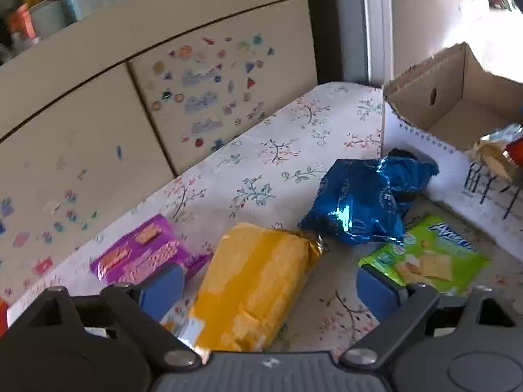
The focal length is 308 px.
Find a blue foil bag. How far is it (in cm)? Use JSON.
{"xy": [361, 202], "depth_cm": 19.9}
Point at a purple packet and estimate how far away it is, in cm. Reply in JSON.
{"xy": [146, 252], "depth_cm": 22.8}
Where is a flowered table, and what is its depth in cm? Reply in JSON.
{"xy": [274, 157], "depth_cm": 32.9}
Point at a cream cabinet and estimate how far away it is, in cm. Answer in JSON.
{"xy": [200, 100], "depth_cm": 32.2}
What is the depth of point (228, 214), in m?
0.279
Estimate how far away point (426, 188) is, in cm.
23.5
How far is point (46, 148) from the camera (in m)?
0.223
